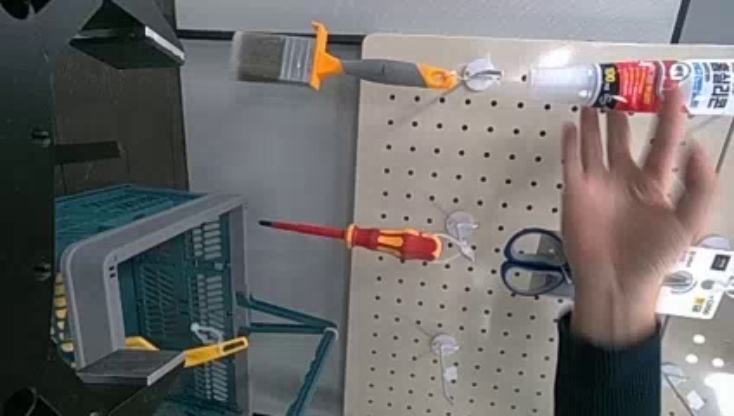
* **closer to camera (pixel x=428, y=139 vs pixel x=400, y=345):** pixel x=428, y=139
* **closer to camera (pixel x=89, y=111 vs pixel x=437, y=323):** pixel x=89, y=111
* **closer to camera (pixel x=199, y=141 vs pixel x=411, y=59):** pixel x=411, y=59
